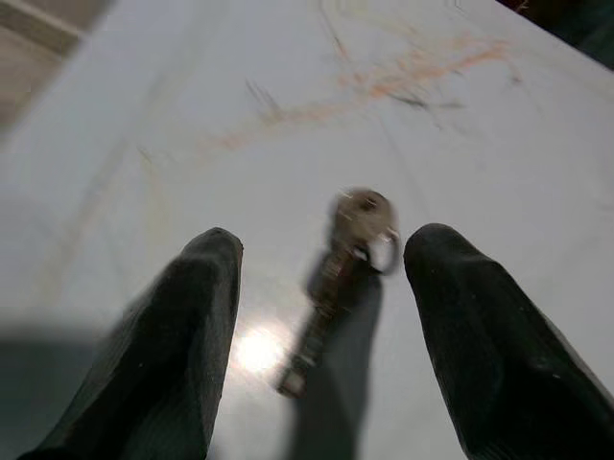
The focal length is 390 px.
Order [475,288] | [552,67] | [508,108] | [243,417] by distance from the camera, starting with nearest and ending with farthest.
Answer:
[475,288] < [243,417] < [508,108] < [552,67]

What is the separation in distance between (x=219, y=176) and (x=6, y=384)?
7.5 cm

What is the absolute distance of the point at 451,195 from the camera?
0.513ft

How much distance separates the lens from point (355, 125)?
154 millimetres

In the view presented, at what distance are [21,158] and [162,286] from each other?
6.2cm

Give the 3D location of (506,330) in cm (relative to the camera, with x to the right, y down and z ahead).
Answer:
(3.2, 1.7, 6.1)

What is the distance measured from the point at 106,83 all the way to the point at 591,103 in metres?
0.25

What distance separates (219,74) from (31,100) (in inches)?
2.33

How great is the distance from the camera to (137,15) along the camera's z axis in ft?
0.45

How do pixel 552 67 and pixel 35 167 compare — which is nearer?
pixel 35 167

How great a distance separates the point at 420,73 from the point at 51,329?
17.4cm

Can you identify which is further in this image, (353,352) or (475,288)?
(353,352)

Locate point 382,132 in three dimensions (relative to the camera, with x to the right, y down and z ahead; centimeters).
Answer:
(3.1, -3.7, 15.7)

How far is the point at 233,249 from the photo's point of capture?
105mm

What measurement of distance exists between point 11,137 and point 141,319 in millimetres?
78

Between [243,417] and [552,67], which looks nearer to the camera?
[243,417]

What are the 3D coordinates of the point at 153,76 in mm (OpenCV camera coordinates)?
(-52, -50, 130)

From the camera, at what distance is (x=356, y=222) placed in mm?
129

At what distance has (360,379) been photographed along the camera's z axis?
0.372 feet

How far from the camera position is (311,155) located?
0.461 feet

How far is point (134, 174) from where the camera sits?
11.5cm

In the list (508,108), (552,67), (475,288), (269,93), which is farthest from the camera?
(552,67)

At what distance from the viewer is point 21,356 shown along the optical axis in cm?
8.8
